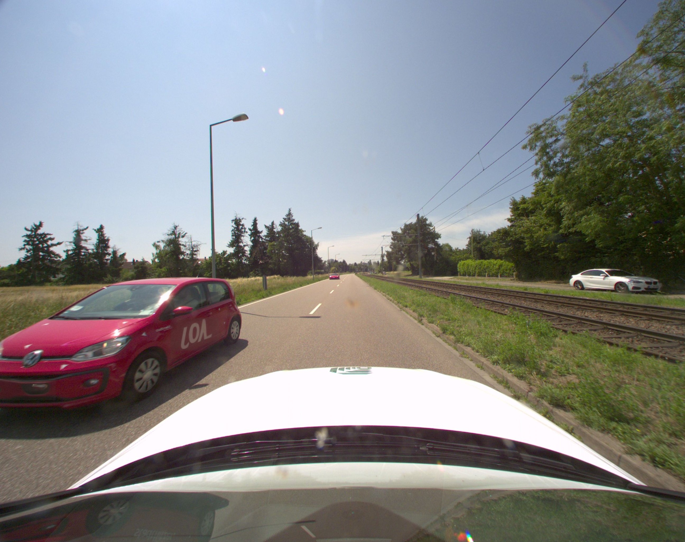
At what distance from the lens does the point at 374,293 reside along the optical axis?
17488mm

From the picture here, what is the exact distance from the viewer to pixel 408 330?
6552 millimetres

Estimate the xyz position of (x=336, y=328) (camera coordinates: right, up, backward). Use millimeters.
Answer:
(-295, -1577, -7004)

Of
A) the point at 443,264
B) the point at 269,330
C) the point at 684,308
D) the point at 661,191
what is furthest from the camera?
the point at 443,264

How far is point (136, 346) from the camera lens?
350cm

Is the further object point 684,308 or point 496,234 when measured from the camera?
point 496,234

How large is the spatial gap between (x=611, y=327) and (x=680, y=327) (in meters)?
1.35

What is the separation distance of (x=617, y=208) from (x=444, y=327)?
17643mm

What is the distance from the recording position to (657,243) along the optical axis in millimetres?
15095

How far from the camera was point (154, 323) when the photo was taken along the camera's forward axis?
3.77m

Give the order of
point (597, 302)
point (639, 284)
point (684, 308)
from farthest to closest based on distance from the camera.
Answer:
point (639, 284)
point (597, 302)
point (684, 308)

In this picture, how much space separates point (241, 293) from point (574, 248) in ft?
87.2

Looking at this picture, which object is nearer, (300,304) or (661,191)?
(300,304)

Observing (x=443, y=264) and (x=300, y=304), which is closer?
(x=300, y=304)

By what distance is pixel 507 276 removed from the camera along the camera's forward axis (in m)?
32.3

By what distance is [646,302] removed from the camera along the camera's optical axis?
9.38 metres

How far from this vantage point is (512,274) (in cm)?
3113

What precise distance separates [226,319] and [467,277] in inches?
1713

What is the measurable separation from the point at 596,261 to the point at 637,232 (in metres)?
3.26

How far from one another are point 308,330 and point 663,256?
2257 centimetres

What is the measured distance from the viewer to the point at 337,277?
2028 inches

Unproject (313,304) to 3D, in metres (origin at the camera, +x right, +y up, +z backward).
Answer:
(-1.61, -1.65, -12.29)

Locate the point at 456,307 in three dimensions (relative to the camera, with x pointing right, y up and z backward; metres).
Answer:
(3.40, -1.18, -8.00)
